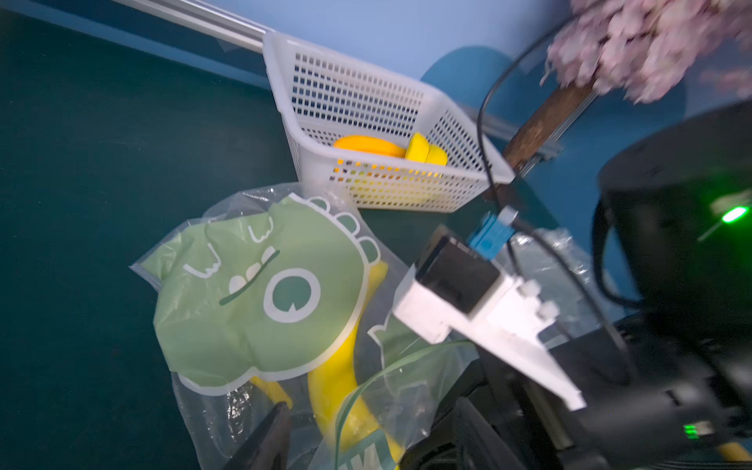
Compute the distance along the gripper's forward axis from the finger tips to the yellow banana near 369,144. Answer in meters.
0.392 meters
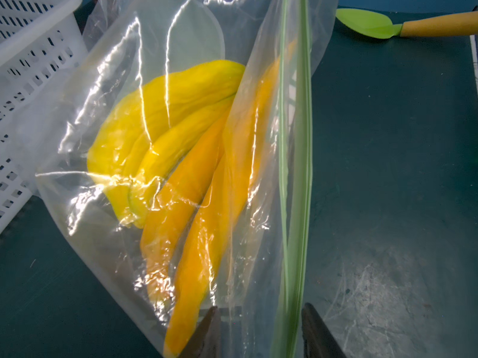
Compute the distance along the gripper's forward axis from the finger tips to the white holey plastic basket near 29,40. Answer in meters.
0.127 meters
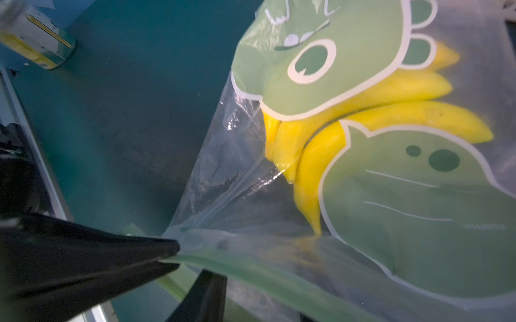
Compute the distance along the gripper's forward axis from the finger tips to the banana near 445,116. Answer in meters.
0.055 meters
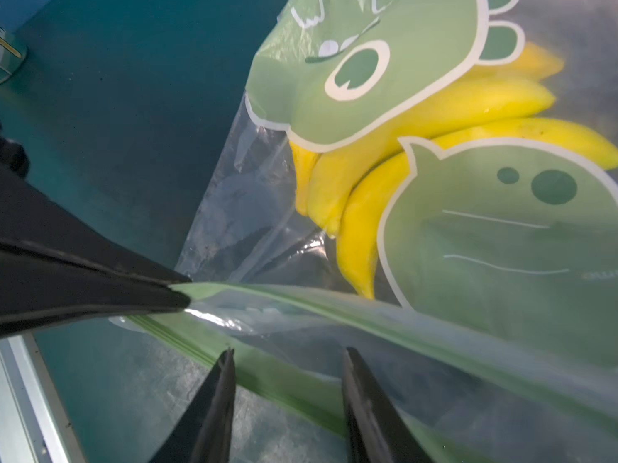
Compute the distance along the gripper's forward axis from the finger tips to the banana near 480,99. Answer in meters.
0.087 meters
